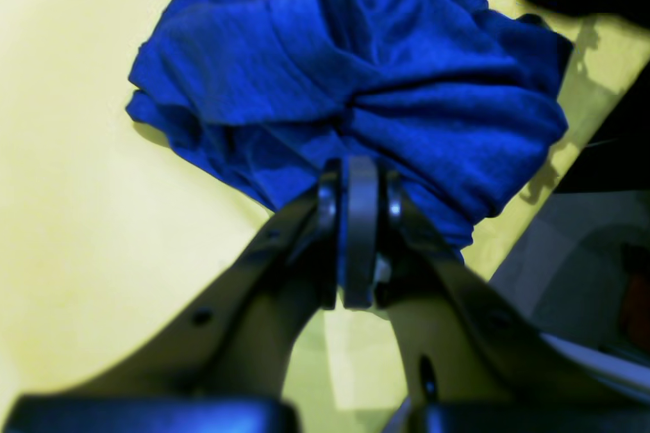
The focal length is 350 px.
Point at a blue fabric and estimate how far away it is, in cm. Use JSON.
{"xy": [304, 68], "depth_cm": 14.5}
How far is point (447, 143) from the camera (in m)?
0.176
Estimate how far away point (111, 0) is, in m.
0.177
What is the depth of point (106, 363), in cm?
17.0
